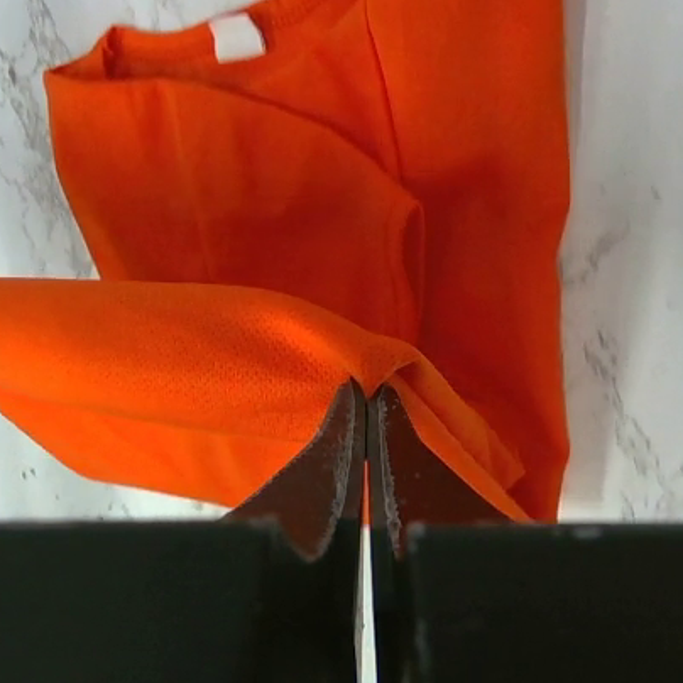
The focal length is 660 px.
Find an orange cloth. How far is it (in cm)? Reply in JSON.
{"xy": [340, 205], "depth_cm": 26.3}
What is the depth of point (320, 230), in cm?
27.0
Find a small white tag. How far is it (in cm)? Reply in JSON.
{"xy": [239, 41], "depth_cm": 27.1}
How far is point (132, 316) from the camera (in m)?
0.184
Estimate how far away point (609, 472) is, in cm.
24.6
